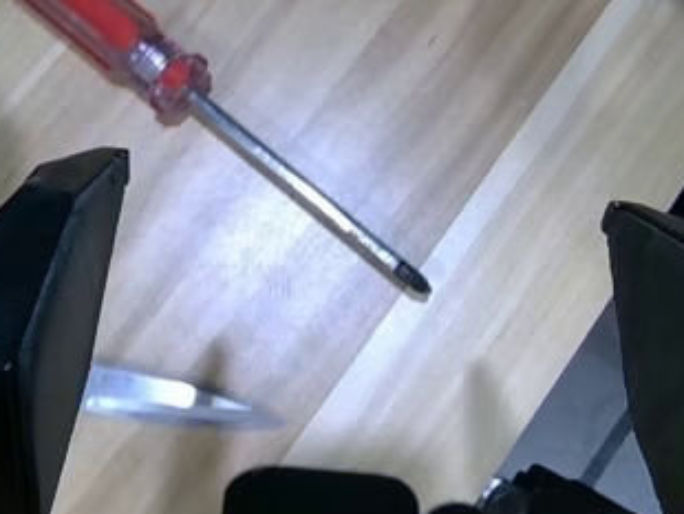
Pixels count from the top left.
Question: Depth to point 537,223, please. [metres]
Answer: 0.272 m

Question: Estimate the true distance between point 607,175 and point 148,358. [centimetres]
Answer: 15.4 cm

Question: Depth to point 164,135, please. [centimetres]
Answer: 28.3 cm

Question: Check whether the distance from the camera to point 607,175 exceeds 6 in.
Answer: yes

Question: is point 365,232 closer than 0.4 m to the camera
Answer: yes

